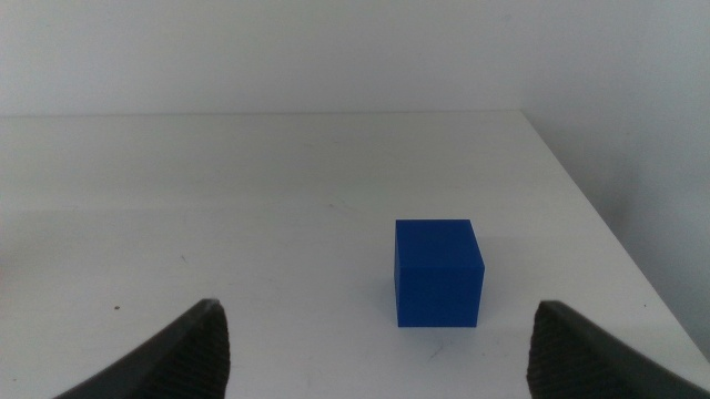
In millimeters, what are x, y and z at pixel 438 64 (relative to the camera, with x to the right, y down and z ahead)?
(111, -167, 610)

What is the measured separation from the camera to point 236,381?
29.0cm

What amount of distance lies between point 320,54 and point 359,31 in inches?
2.16

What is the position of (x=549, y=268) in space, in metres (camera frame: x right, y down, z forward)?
(0.149, 0.049, 0.372)

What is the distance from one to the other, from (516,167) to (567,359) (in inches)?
17.07

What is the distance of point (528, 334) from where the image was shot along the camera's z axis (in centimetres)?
31.8

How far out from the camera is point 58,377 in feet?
0.96

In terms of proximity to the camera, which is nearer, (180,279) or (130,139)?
(180,279)

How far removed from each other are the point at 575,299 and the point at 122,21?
22.06 inches

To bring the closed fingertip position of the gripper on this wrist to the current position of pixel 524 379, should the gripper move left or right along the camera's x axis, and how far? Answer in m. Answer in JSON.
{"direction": "right", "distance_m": 0.094}

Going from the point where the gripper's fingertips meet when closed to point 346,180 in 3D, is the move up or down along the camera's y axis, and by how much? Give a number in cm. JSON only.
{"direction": "up", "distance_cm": 5.4}

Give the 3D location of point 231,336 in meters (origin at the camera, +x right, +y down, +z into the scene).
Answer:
(-0.074, 0.086, 0.320)

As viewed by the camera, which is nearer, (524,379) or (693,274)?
(524,379)

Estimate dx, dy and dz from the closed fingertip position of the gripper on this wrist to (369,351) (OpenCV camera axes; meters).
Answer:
(0.006, 0.060, 0.188)

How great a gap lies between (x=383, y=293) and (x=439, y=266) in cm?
7.0

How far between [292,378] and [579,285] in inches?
8.29

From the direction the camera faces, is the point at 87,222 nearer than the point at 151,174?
Yes

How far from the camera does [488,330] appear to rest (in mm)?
321

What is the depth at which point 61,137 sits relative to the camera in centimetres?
58.9

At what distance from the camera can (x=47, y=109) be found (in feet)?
2.12

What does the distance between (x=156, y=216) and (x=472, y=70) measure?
402mm

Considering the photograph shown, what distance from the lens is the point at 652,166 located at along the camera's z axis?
57.8cm

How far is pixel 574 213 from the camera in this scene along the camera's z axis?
1.430 feet

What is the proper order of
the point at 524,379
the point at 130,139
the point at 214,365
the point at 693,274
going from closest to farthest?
the point at 214,365 < the point at 524,379 < the point at 693,274 < the point at 130,139

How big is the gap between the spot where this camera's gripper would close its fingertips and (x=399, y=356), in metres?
0.20

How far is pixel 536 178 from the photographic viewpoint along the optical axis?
488 millimetres

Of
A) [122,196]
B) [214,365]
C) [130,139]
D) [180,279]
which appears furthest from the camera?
[130,139]
